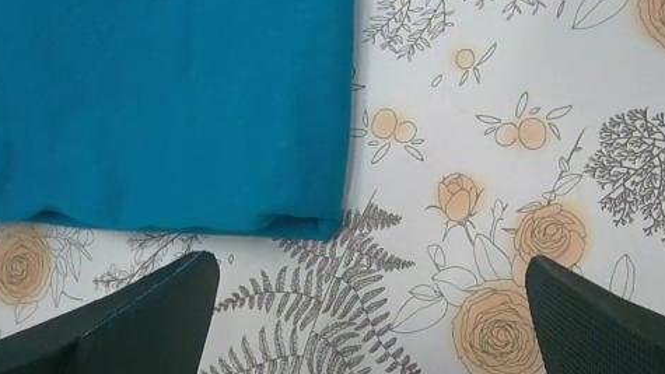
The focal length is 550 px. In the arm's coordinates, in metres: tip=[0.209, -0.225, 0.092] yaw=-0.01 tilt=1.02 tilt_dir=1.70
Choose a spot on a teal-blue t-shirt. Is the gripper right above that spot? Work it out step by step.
Teal-blue t-shirt: at (146, 27)
Going straight down, the gripper lands at: (413, 268)
Gap right in the picture ≈ -0.120 m
Gap up in the picture ≈ 0.110 m
Picture right, in the arm's axes = (cos(yaw), sin(yaw)) = (cos(-0.01), sin(-0.01)) = (1.000, -0.010)
Picture up, in the arm's axes = (-sin(yaw), cos(yaw)) = (0.010, 1.000)
Move = gap right · picture right + gap up · picture up = -0.120 · (1.000, -0.010) + 0.110 · (0.010, 1.000) = (-0.119, 0.111) m
Target = tip + move = (0.209, -0.225) + (-0.119, 0.111) = (0.090, -0.114) m
Length of the move = √((-0.119)² + 0.111²) = 0.163 m
Lined up (within 0.02 m)? 0.163 ≥ 0.02, so no
